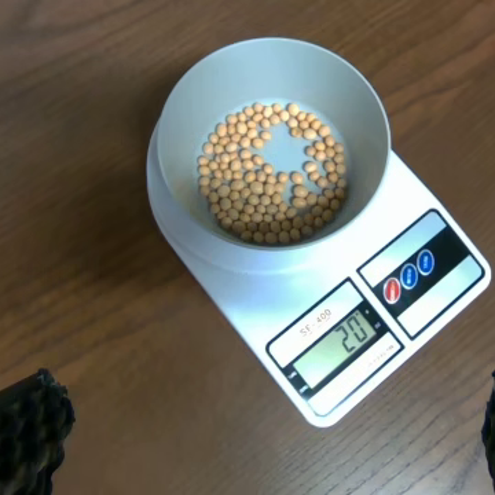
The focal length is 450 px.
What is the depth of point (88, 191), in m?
0.305
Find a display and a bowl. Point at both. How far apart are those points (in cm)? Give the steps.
Display: at (347, 338), depth ≈ 27.0 cm
Bowl: at (270, 70), depth ≈ 25.9 cm
Offset in the image plane ≈ 16.4 cm
Depth offset = 27.0 - 25.9 = 1.1 cm
Distance = √(offset in the image plane² + depth offset²) = √(16.4² + 1.1²) = 16.4 cm
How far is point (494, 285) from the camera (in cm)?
29.9
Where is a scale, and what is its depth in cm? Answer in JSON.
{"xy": [334, 304], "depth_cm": 27.2}
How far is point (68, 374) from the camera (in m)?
0.276
